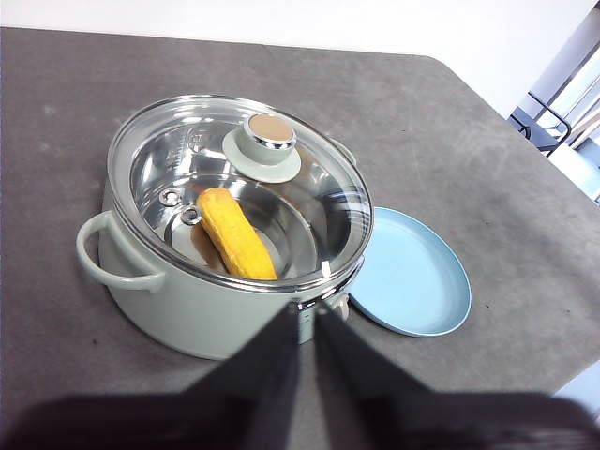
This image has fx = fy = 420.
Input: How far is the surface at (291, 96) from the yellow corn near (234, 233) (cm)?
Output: 44.7 cm
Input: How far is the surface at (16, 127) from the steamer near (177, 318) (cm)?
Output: 36.3 cm
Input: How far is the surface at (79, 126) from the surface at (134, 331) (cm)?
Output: 30.5 cm
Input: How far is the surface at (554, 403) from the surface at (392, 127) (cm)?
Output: 80.4 cm
